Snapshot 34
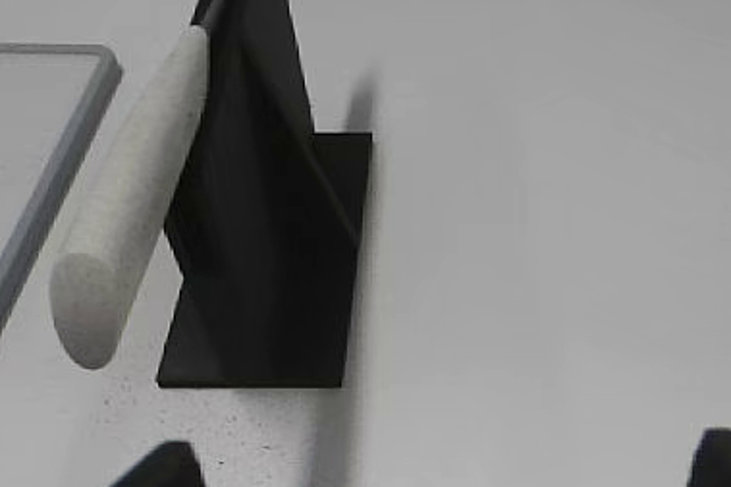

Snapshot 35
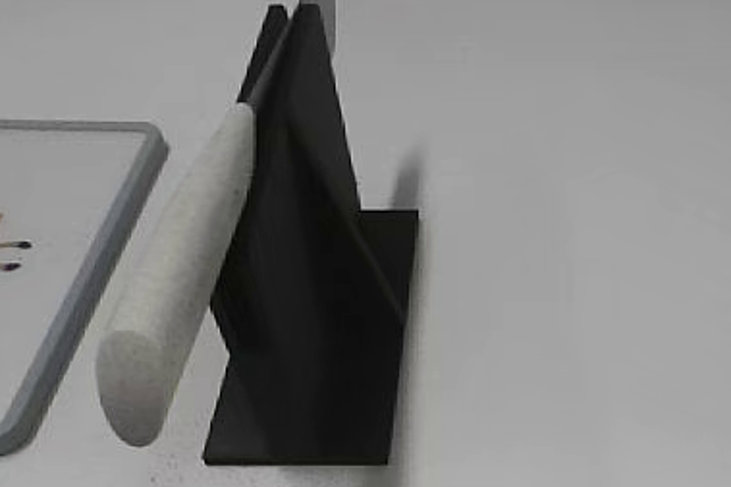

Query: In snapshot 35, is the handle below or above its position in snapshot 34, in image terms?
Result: below
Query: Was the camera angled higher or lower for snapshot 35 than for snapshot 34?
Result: higher
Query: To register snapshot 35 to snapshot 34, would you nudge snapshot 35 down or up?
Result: up
